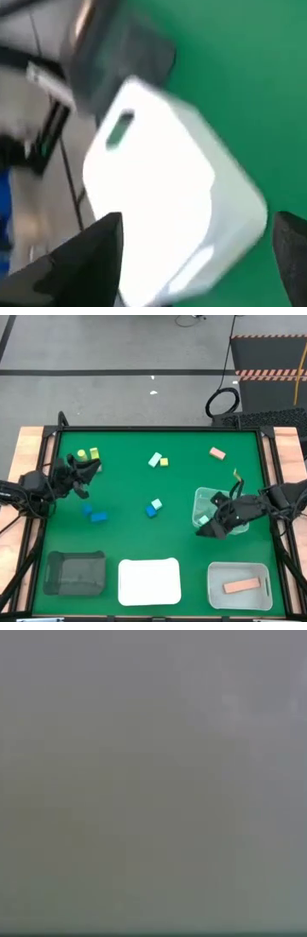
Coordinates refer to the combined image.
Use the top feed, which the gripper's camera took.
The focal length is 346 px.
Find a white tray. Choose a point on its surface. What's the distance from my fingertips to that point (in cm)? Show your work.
Where the fingertips would meet: at (196, 226), depth ≈ 10.9 cm
White tray: at (172, 201), depth ≈ 38.9 cm
Forward = object depth - fingertip depth = 38.9 - 10.9 = 28.0 cm
Right of the fingertips ≈ 0.0 cm
Down from the fingertips ≈ 2.0 cm
Total distance = √(forward² + right² + down²) = √(28.0² + 0.0² + 2.0²) = 28.1 cm
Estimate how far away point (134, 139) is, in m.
0.414
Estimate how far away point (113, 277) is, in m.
0.091
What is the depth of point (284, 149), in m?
0.307
